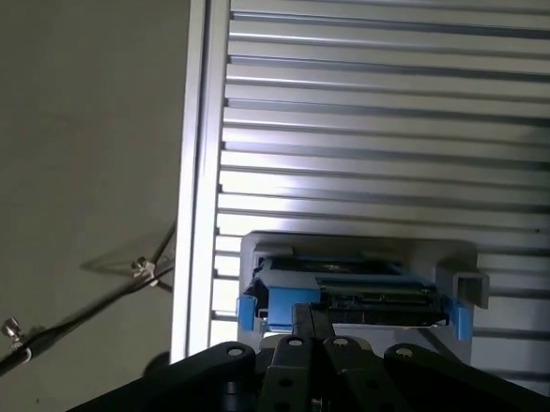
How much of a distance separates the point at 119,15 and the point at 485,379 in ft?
4.486

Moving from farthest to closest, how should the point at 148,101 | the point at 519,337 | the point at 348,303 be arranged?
the point at 148,101 → the point at 519,337 → the point at 348,303

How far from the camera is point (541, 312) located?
0.340 m

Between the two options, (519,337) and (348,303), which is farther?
(519,337)

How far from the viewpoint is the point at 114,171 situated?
3.866 ft

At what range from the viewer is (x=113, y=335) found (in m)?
1.202

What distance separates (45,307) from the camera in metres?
1.202

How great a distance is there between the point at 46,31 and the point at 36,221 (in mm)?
608

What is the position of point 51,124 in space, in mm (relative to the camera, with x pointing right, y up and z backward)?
(-713, 260, -1184)

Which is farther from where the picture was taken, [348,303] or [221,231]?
[221,231]

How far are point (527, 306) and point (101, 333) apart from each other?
121.8cm

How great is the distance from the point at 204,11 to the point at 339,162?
0.187m

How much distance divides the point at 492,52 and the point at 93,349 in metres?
1.326

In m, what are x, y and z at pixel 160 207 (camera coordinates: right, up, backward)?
(-0.361, -0.006, -1.173)

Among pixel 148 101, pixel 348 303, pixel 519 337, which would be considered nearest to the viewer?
pixel 348 303

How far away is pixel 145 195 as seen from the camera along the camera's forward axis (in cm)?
117.5

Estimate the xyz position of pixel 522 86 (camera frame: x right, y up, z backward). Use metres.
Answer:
(0.226, 0.109, -0.333)

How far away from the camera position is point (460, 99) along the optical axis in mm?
335

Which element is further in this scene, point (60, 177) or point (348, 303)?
point (60, 177)

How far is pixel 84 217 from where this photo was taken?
1186mm

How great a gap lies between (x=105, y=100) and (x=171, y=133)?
0.776ft

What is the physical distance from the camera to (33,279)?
1.199m

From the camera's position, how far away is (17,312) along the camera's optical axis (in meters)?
1.205
